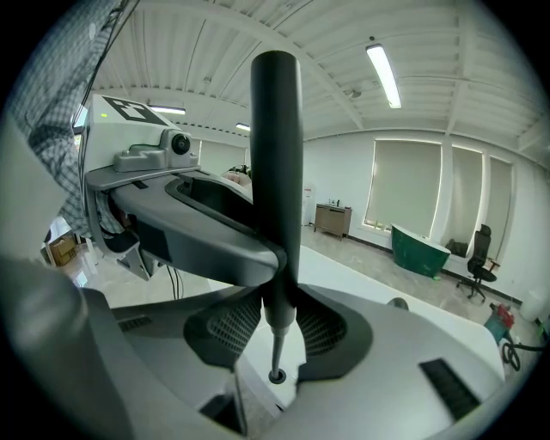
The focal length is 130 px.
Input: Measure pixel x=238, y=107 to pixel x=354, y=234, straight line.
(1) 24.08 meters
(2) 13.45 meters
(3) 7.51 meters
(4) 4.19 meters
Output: (4)
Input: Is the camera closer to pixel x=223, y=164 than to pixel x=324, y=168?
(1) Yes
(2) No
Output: (2)
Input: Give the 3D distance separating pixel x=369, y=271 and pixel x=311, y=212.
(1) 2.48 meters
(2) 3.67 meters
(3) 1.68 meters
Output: (1)
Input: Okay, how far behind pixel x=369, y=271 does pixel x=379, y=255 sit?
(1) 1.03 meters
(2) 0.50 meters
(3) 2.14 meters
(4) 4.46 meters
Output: (2)
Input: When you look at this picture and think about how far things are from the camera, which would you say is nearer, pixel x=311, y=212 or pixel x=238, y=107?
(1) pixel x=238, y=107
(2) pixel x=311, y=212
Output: (1)
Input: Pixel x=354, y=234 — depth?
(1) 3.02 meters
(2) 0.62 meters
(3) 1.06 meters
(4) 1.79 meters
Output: (1)
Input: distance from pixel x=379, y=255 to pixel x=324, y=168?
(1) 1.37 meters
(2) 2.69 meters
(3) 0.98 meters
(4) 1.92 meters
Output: (2)
